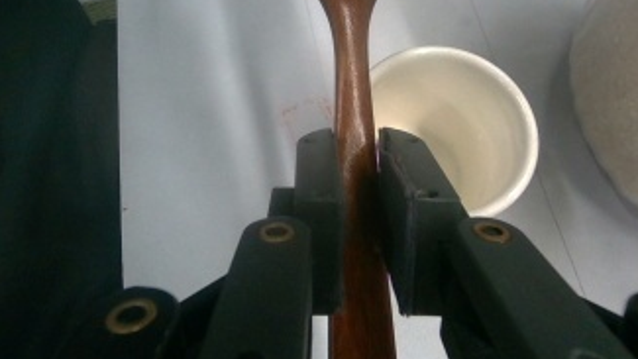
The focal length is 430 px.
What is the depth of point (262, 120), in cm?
21.8
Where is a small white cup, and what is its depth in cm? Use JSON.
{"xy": [446, 97], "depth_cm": 17.1}
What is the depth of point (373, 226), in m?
0.090
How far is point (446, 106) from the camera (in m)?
0.177
